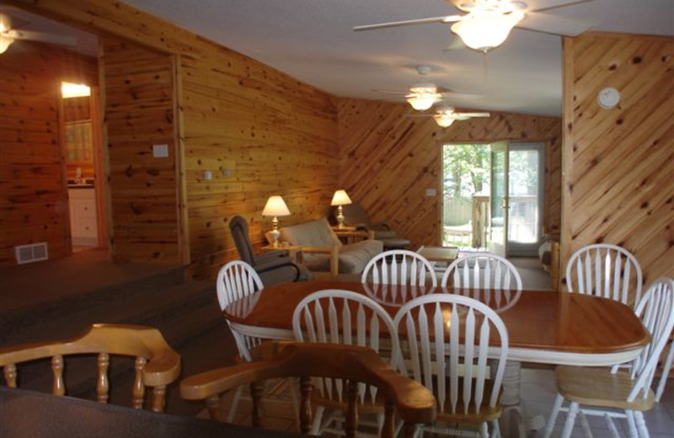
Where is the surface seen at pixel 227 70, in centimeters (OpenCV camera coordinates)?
(-120, -163, 559)

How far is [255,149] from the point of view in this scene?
624 cm

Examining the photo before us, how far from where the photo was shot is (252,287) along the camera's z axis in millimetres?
3025

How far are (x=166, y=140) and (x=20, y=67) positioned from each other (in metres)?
1.95

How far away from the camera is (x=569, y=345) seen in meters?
2.00

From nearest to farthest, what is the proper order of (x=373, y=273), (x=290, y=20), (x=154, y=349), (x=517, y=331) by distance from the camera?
(x=154, y=349)
(x=517, y=331)
(x=373, y=273)
(x=290, y=20)

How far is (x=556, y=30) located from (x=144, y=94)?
12.2ft

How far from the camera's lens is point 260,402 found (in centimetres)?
115

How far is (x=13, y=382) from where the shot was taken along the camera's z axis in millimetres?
1205

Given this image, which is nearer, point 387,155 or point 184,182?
point 184,182

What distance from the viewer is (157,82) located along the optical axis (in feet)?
15.8

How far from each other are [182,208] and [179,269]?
58 cm

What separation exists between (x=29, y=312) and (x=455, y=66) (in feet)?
14.4

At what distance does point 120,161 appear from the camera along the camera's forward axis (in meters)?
5.04

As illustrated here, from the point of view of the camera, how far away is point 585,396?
7.52ft

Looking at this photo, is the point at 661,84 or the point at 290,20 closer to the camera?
the point at 661,84

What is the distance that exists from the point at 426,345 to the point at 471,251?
26.4ft

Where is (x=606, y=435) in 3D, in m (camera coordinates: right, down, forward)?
(1.43, 1.15, 2.71)

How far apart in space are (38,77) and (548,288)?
253 inches

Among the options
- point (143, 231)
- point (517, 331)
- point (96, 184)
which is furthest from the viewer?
point (96, 184)

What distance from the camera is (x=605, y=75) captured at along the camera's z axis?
365cm

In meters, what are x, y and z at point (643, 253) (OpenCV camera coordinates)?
(2.20, 0.25, 3.65)
